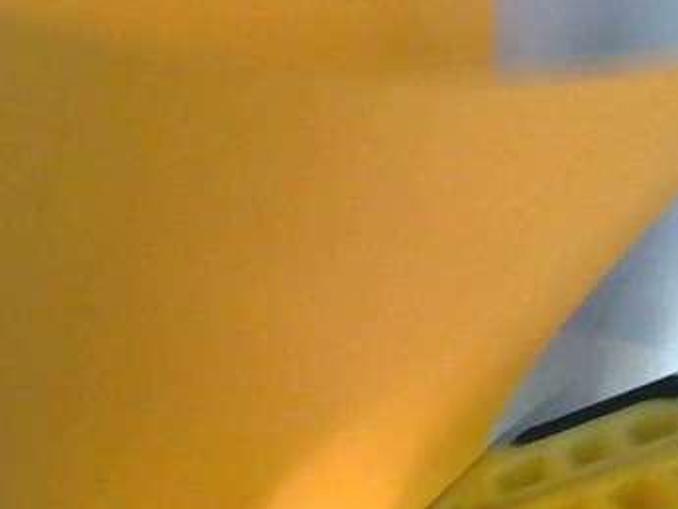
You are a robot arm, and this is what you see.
camera-to-surface at (258, 114) distance - 8 centimetres
the surface at (244, 280) depth (from camera) - 8 centimetres
lens-to-surface at (635, 16) distance - 16 centimetres
the surface at (103, 244) depth estimate - 7 centimetres
the surface at (315, 10) depth value - 9 centimetres
